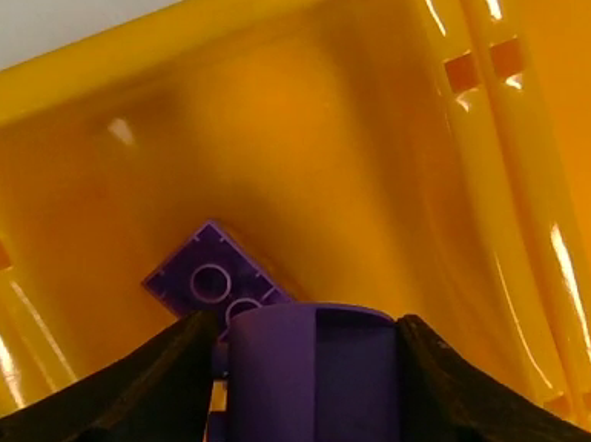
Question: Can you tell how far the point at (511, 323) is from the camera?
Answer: About 5.7 inches.

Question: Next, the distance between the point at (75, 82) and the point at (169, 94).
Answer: About 2.9 inches.

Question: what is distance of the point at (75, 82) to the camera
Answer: About 5.0 inches.

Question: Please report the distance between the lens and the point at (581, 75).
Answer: About 8.1 inches.

